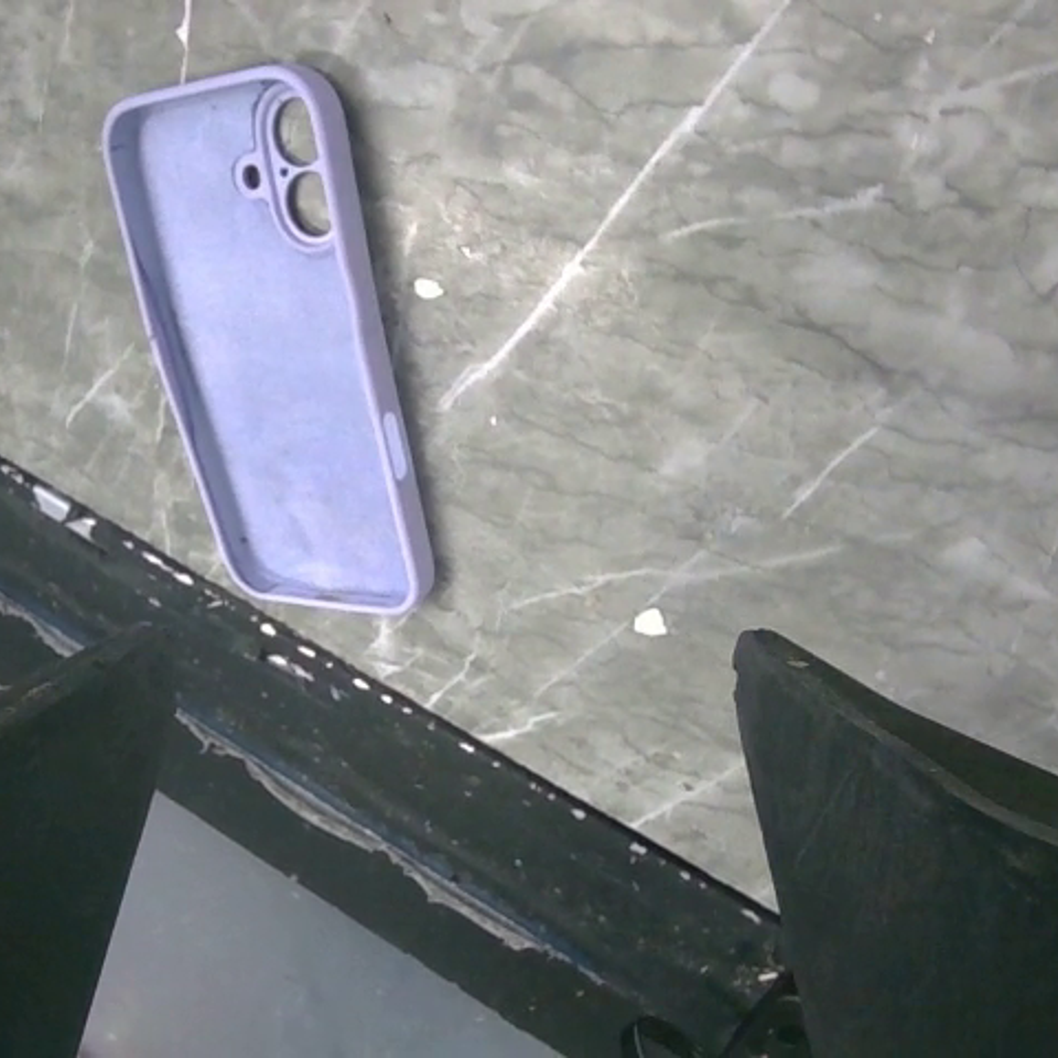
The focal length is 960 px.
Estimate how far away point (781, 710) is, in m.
0.12
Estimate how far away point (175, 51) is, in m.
0.25
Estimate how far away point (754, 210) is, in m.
0.20
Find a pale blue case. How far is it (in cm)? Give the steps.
Pixel: (258, 298)
Edge pixels: (212, 77), (318, 604)
Apparent span = √((318 - 212)² + (604 - 77)²) = 538 px
Actual span ≈ 15.4 cm
Distance from the camera = focal length · actual span / apparent span = 960 · 15.4 / 538 = 27.5 cm
